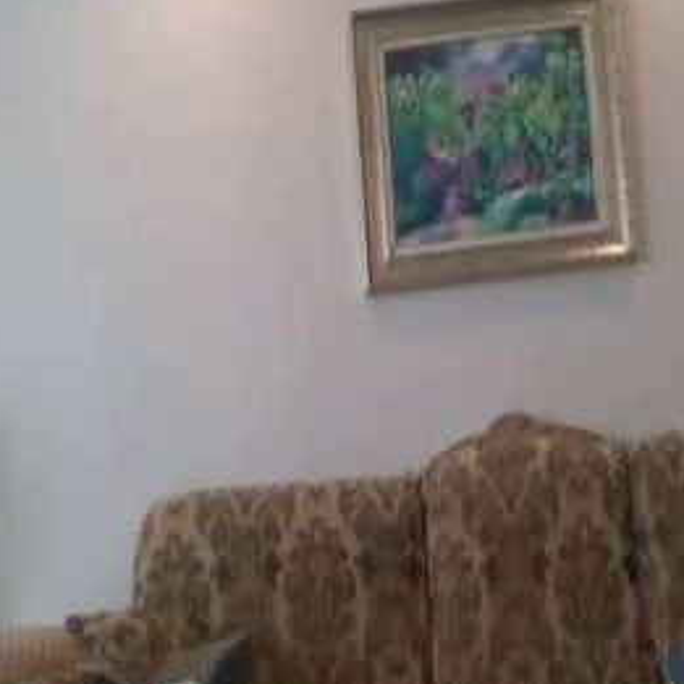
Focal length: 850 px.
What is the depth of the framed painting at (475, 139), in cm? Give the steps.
Real size ≈ 78.6 cm
Endpoints: (364, 150), (622, 125)
Size in pixels = √((622 - 364)² + (150 - 125)²) = 259 px
Depth = focal length × real size / size in pixels = 850 × 78.6 / 259 = 258.0 cm
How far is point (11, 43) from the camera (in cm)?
271.1
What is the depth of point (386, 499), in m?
2.22
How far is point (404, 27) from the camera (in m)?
2.63
